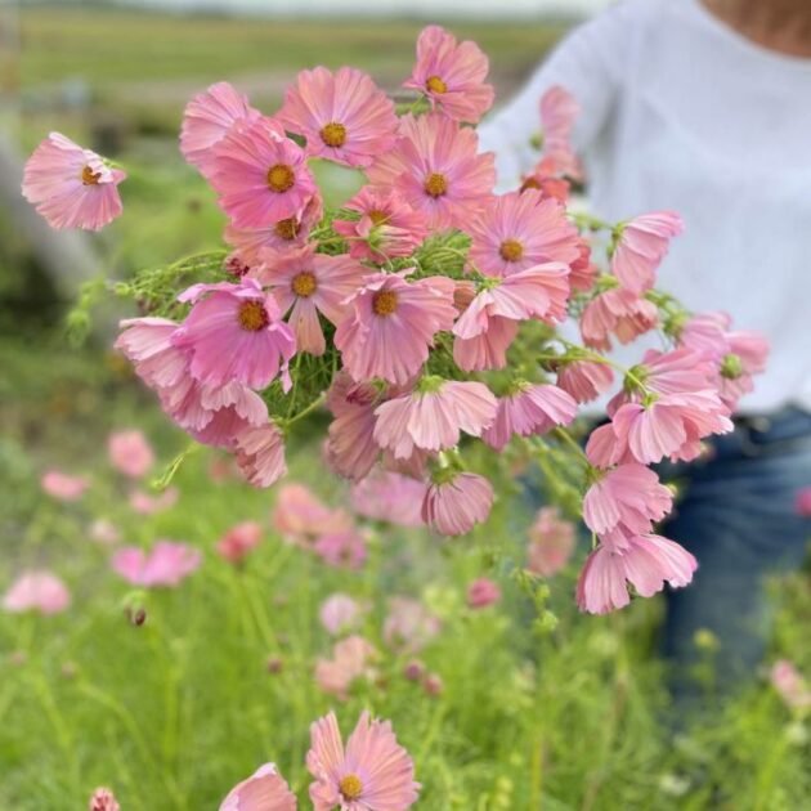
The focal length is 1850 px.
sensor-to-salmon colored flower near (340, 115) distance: 111.6cm
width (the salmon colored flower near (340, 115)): 7.0cm
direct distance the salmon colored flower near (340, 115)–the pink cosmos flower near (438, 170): 7.1cm
